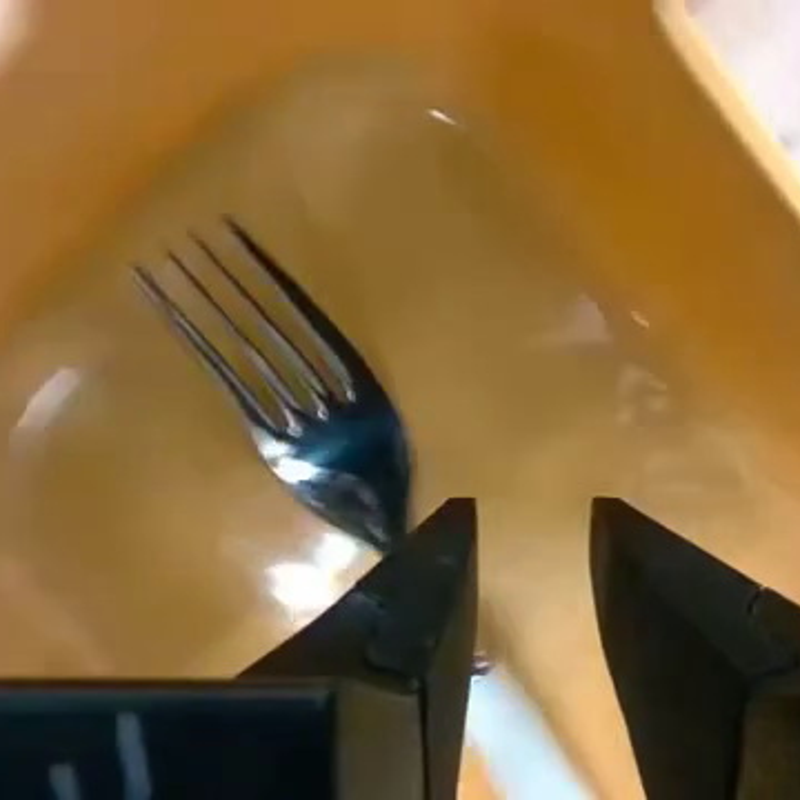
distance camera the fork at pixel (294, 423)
~5 inches
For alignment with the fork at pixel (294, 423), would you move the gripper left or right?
left
